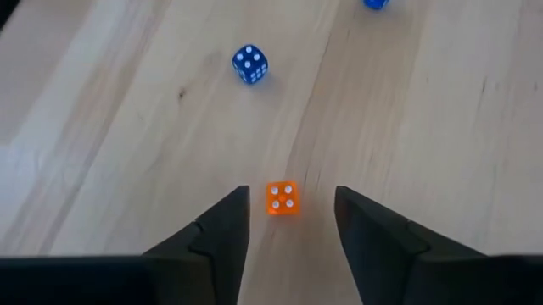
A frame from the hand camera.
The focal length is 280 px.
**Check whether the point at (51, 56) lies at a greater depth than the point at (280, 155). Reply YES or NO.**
YES

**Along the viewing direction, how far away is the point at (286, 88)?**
About 0.145m

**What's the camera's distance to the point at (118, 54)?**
About 0.154m

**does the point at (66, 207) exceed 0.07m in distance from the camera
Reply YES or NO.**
YES

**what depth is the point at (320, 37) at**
About 0.152m

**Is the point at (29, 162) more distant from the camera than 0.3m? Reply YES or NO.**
NO

